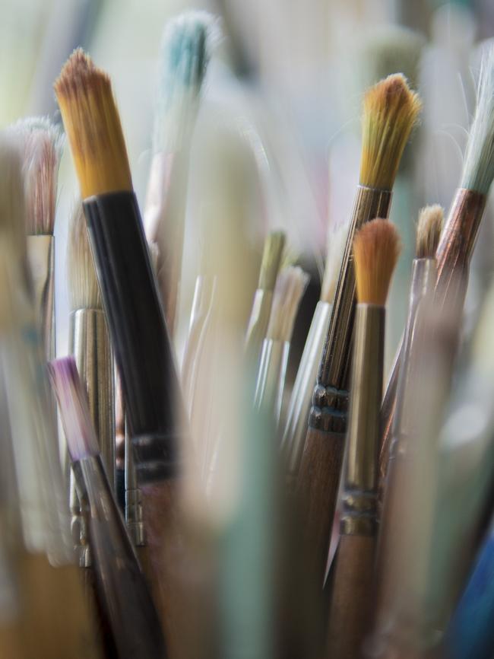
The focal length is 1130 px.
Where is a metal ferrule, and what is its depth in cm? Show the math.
Pixel: (343, 323)
Edges: (322, 428), (370, 188)
Size in the image = sqrt((370 - 322)^2 + (428 - 188)^2) = 245 px
Physical size: about 5.2 cm
Distance = focal length * physical size / size in the image = 1130 * 5.2 / 245 = 24.0 cm
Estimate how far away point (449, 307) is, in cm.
23.5
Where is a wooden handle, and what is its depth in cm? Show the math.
Pixel: (320, 491)
Edges: (318, 581), (323, 431)
Size in the image = sqrt((323 - 318)^2 + (581 - 431)^2) = 150 px
Physical size: about 3.1 cm
Distance = focal length * physical size / size in the image = 1130 * 3.1 / 150 = 23.4 cm
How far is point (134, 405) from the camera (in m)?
0.213
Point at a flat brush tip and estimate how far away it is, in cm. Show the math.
Pixel: (92, 127)
Edges: (74, 51), (109, 191)
Size in the image = sqrt((109 - 74)^2 + (191 - 51)^2) = 144 px
Physical size: about 2.7 cm
Distance = focal length * physical size / size in the image = 1130 * 2.7 / 144 = 21.2 cm
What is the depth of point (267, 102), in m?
0.299
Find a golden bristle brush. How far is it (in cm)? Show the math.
Pixel: (338, 344)
Edges: (315, 572), (395, 77)
Size in the image = sqrt((395 - 315)^2 + (572 - 77)^2) = 501 px
Physical size: about 10.4 cm
Distance = focal length * physical size / size in the image = 1130 * 10.4 / 501 = 23.5 cm
